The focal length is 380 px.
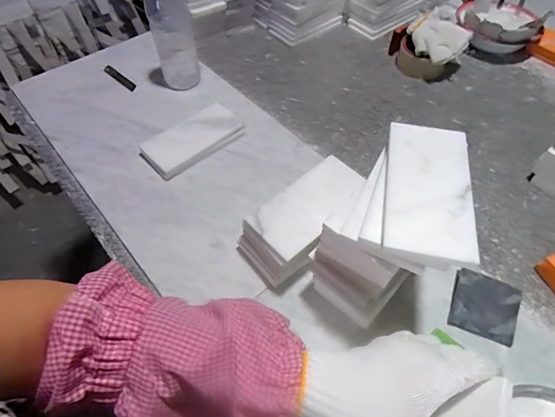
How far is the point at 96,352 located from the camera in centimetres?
27.8

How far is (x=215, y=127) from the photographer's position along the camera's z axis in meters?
0.615

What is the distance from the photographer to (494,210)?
547mm

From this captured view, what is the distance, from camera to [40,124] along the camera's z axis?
66.0 cm

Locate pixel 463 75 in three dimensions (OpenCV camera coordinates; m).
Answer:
(0.377, -0.269, 0.742)

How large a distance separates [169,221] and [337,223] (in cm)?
27.4

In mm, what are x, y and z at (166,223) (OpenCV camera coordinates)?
(-154, 20, 531)

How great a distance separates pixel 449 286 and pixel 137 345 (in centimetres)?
36.5

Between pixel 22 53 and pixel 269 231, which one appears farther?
pixel 22 53

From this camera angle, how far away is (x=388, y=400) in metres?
0.275

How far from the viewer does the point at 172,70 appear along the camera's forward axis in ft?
2.309

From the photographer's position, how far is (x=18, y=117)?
68.5 centimetres

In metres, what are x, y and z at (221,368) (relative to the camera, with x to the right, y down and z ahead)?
(-0.040, 0.114, 0.280)

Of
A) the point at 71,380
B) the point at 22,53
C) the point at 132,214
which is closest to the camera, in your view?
the point at 71,380

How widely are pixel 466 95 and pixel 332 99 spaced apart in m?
0.262

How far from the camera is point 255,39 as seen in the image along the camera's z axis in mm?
820

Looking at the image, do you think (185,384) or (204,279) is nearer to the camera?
(185,384)

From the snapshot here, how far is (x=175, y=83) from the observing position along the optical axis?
0.700m

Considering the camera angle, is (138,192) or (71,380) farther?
(138,192)

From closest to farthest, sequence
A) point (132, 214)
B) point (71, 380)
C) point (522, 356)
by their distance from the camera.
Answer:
point (71, 380) → point (522, 356) → point (132, 214)

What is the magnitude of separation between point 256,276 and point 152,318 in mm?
193

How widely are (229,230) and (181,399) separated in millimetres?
253
